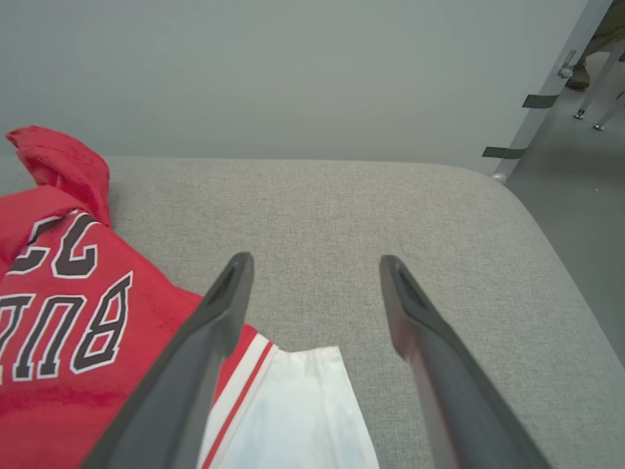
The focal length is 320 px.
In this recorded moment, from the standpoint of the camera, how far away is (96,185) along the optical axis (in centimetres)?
28.3

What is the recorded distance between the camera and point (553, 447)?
0.652ft

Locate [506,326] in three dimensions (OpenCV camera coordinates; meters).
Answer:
(0.154, 0.072, 0.253)

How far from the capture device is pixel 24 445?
0.162 metres

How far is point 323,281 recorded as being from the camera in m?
0.265

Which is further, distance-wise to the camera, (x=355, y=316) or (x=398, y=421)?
(x=355, y=316)

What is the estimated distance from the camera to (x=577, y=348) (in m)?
0.250

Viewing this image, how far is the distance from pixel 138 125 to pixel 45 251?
0.394 metres

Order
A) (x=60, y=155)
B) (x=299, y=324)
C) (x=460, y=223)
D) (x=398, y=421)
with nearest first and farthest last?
(x=398, y=421) → (x=299, y=324) → (x=60, y=155) → (x=460, y=223)

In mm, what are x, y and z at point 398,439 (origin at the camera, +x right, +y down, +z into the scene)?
(53, 126, 195)

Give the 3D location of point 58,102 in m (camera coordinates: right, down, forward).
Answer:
(-0.443, -0.231, 0.531)

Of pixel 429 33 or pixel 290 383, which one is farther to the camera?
pixel 429 33

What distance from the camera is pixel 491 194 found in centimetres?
37.2

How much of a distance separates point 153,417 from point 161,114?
585mm

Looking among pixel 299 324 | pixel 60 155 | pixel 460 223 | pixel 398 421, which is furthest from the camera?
pixel 460 223

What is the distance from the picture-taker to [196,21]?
42.1 centimetres

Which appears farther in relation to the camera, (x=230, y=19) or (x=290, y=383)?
(x=230, y=19)

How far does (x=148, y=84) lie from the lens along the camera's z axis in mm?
496

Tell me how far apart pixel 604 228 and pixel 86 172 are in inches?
44.68

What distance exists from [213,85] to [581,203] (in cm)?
102.5

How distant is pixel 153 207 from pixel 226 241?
0.301 feet

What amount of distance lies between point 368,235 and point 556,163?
42.24 inches

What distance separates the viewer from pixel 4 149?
2.028ft
